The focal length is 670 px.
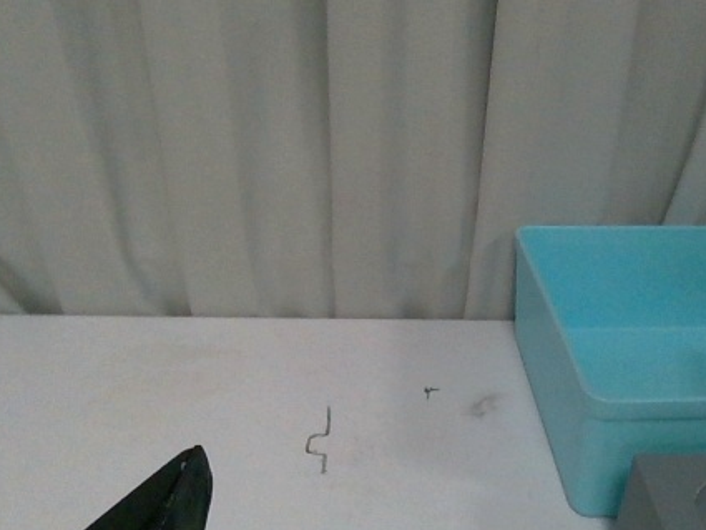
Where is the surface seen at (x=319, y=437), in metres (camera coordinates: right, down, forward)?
(-0.024, 0.125, 0.476)

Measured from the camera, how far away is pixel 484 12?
475 mm

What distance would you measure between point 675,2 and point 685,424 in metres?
0.30

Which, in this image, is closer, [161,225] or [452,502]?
[452,502]

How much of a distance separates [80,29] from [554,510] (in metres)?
0.47

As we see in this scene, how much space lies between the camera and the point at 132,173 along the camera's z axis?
560 millimetres

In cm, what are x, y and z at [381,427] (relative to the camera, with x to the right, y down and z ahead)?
(2.1, 12.0, 48.2)

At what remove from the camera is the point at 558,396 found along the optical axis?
41.7 centimetres

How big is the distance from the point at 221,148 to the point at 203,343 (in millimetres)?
172

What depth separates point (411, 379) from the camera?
531 millimetres

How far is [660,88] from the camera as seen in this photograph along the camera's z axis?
0.50 m

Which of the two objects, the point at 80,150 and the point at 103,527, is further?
the point at 80,150

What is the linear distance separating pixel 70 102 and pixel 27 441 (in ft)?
0.82

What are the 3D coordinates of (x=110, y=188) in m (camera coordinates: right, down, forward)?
(-0.196, -0.061, 0.561)

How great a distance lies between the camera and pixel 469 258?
0.57 m

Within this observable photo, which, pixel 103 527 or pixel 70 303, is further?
pixel 70 303

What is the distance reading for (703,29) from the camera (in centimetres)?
47.3

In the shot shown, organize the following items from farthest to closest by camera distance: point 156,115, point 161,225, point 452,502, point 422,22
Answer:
1. point 161,225
2. point 156,115
3. point 422,22
4. point 452,502

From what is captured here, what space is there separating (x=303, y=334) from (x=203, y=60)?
0.24 m

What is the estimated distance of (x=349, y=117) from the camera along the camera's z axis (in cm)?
50.8

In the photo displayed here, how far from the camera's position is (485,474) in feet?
1.43

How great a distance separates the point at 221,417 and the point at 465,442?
183 mm

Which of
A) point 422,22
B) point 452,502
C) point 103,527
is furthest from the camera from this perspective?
point 422,22
